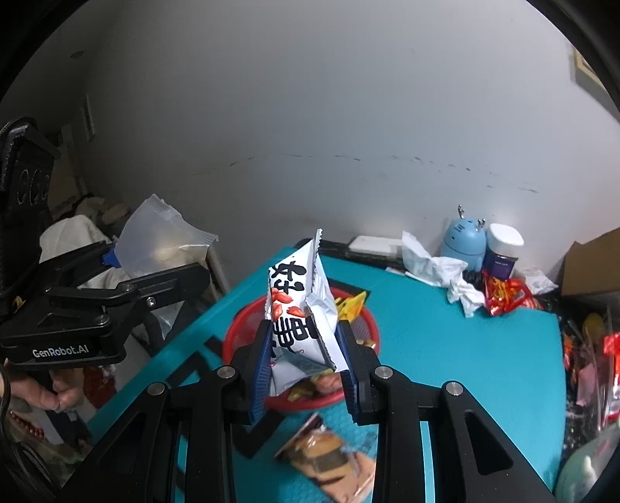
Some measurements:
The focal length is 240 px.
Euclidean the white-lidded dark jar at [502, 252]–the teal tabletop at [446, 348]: 19.7cm
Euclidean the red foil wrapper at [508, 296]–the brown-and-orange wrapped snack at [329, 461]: 35.1cm
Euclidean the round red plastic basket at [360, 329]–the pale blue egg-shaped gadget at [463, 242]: 23.0cm
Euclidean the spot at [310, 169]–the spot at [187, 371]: 45.0cm
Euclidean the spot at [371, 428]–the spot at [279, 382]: 18.5cm
